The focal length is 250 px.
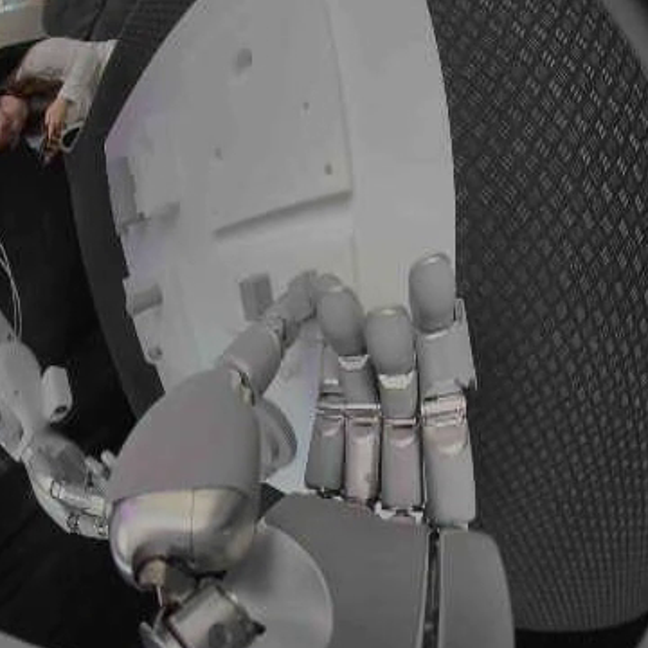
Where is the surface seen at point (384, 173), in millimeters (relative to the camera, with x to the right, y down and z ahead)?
(31, -60, 114)

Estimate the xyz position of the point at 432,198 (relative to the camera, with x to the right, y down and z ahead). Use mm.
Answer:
(53, -49, 109)

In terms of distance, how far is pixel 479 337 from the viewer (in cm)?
11.7

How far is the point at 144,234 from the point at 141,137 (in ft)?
0.282

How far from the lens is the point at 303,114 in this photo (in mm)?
115

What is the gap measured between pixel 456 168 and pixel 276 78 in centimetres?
10.3

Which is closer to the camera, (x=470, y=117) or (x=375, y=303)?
(x=470, y=117)

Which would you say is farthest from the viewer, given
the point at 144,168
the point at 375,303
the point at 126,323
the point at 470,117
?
the point at 126,323

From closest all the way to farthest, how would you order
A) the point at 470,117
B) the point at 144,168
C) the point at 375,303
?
1. the point at 470,117
2. the point at 375,303
3. the point at 144,168

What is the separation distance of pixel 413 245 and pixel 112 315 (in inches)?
19.29

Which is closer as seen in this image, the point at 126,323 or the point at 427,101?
the point at 427,101

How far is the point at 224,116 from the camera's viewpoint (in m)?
0.135

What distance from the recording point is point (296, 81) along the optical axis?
0.110 m

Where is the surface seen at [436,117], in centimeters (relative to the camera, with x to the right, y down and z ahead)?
(5.4, -7.9, 9.7)

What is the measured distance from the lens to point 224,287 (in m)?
0.181

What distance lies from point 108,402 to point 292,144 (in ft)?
2.853

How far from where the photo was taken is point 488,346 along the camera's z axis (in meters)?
0.116

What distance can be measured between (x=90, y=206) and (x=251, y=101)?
37.8 cm

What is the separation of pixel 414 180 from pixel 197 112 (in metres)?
0.156

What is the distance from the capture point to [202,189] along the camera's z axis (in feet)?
0.534

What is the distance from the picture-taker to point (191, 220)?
7.05 inches

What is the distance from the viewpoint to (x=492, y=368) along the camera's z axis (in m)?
0.117

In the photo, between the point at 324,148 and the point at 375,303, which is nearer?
the point at 324,148
